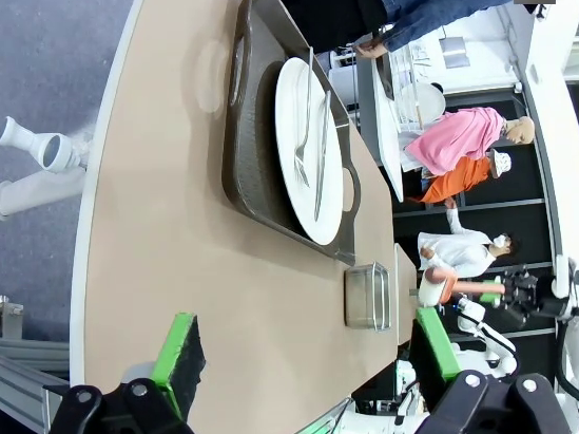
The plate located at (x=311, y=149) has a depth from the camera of 52 cm.
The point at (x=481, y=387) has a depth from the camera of 9 cm.
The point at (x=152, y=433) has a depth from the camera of 8 cm.
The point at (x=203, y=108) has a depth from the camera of 32 cm.
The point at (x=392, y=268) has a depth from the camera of 120 cm.
